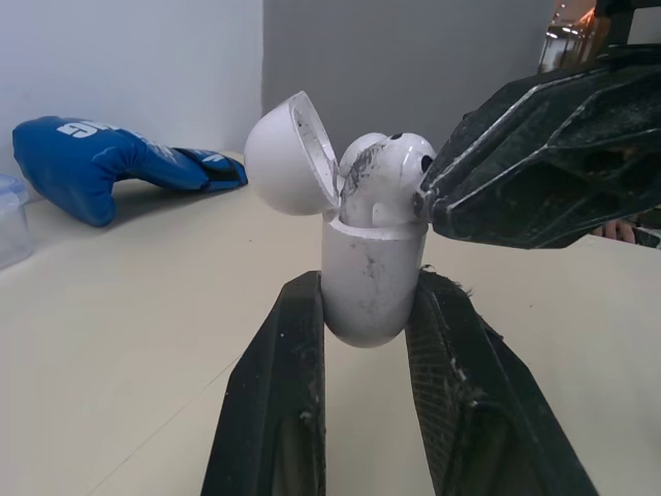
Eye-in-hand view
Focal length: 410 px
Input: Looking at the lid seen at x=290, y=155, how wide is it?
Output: 0.017 meters
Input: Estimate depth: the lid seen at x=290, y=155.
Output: 0.070 meters
